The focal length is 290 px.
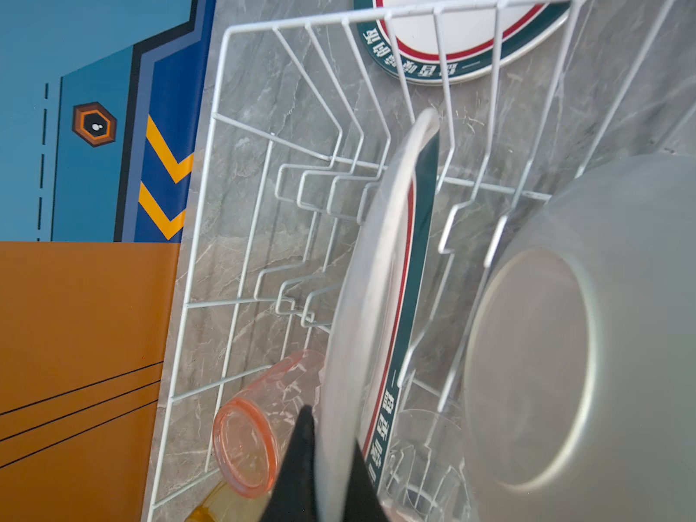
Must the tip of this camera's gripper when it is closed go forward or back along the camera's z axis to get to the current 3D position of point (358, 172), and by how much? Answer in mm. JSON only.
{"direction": "forward", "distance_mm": 186}

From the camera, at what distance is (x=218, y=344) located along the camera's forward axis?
0.39 metres

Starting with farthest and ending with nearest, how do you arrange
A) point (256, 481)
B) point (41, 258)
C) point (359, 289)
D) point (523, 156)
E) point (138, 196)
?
1. point (138, 196)
2. point (41, 258)
3. point (523, 156)
4. point (256, 481)
5. point (359, 289)

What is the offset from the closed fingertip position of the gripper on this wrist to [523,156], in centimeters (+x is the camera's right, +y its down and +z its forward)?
(13.4, -11.9, 12.6)

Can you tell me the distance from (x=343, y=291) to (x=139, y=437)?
623 millimetres

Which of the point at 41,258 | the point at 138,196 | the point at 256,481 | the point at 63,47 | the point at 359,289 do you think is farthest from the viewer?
the point at 138,196

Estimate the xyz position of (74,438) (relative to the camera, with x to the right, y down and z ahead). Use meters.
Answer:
(-0.400, 0.243, 0.398)

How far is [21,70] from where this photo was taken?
0.847 feet

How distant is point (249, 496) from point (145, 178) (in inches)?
15.01

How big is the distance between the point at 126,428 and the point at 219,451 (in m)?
0.39

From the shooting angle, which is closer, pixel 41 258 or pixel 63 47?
pixel 63 47

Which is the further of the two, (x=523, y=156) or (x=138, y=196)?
(x=138, y=196)

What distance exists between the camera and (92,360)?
39.1 centimetres

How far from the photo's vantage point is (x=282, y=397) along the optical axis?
0.22 meters

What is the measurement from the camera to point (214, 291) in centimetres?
39.0

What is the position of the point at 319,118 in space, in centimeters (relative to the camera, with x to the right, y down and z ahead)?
(-3.0, -13.8, 29.9)

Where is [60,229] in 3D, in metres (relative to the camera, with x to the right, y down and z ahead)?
(-0.343, -0.035, 0.319)

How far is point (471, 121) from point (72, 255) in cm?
46.0

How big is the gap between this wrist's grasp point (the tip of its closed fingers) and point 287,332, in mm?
243

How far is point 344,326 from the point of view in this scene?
0.236 ft

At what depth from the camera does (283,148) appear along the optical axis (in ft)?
1.06

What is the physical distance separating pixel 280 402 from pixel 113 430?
43.1 centimetres

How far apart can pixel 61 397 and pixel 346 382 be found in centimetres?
51.6

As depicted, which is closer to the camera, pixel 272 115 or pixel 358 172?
pixel 358 172

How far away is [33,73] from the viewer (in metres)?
0.27

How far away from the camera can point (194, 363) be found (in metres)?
0.42

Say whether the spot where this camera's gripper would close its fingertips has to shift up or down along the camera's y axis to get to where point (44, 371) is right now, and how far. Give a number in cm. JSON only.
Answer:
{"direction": "down", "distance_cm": 8.3}
